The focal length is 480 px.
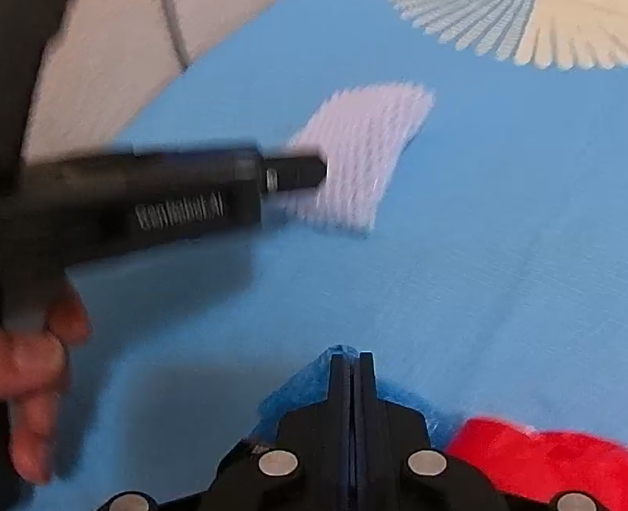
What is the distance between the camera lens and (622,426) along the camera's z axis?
13.2cm

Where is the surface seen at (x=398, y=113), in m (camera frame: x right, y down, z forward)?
(0.041, -0.071, 0.228)

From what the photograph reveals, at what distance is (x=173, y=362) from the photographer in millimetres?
195

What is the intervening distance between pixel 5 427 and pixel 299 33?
309 mm

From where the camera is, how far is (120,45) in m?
0.282

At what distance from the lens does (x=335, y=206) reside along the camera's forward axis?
211mm

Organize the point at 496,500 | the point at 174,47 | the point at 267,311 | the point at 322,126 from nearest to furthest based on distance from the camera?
1. the point at 496,500
2. the point at 267,311
3. the point at 322,126
4. the point at 174,47

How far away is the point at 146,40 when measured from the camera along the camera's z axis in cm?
29.6

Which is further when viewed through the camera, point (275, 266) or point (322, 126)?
point (322, 126)

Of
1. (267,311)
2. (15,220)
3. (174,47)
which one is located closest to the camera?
(15,220)

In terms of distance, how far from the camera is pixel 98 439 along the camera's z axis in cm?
18.1

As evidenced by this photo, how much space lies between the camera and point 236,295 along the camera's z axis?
207 millimetres

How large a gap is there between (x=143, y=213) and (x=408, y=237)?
4.68 inches

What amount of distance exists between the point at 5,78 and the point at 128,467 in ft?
0.486

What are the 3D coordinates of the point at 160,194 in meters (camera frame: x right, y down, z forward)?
(-0.041, -0.016, 0.122)

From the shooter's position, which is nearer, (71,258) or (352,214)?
(71,258)

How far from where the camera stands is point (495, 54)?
0.885 feet

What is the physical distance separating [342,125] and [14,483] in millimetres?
221

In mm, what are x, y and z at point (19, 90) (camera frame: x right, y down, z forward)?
(-78, -43, 103)

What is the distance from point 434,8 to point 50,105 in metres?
0.278

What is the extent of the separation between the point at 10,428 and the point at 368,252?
16.2 cm

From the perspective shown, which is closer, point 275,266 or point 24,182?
point 24,182

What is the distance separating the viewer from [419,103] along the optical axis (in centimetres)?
22.6
